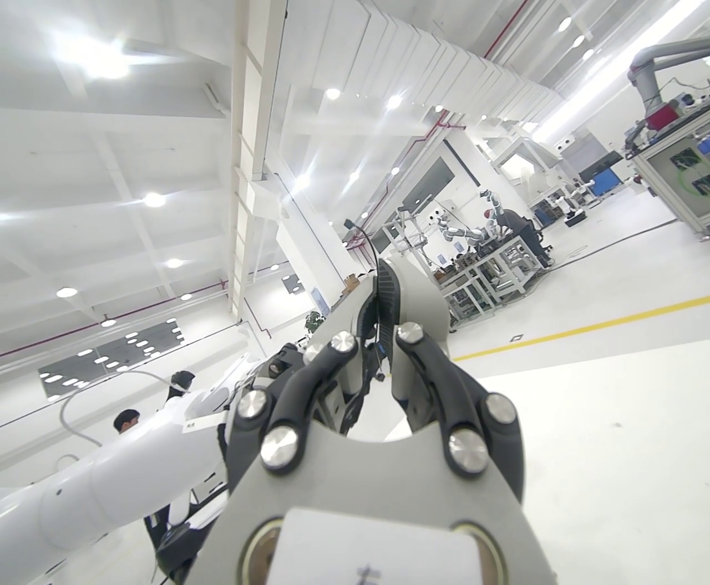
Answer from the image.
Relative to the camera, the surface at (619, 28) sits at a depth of 448 centimetres.
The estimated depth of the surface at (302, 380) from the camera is 8 centimetres.
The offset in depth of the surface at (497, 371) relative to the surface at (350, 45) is -64 centimetres.
